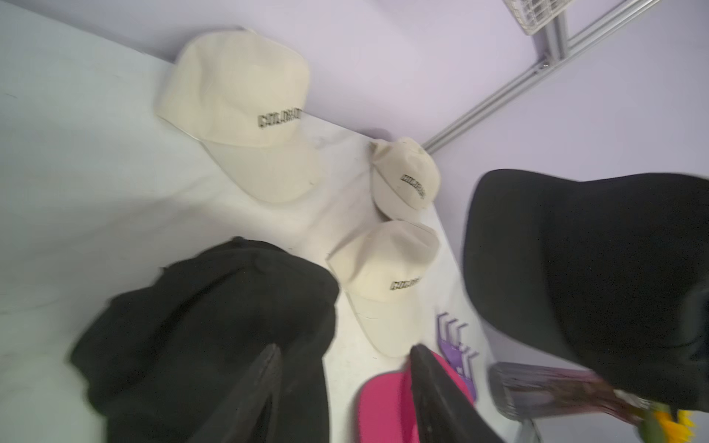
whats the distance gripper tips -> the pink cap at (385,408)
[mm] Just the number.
297
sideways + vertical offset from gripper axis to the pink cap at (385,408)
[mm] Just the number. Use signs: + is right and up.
(48, -267)
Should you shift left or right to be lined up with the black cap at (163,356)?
left
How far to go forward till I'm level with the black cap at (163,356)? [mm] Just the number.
31
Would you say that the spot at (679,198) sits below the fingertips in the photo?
no
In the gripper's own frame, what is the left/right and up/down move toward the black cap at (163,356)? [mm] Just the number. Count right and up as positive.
(-106, -41)
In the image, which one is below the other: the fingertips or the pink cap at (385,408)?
the pink cap at (385,408)
